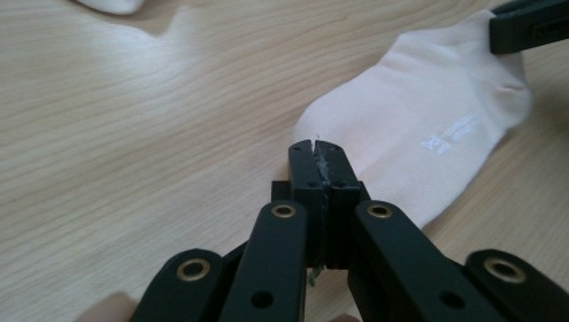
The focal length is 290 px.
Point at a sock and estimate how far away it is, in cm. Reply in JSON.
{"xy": [418, 118], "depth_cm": 17.4}
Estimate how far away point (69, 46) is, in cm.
17.3
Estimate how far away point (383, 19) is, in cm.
25.9
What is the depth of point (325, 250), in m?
0.09
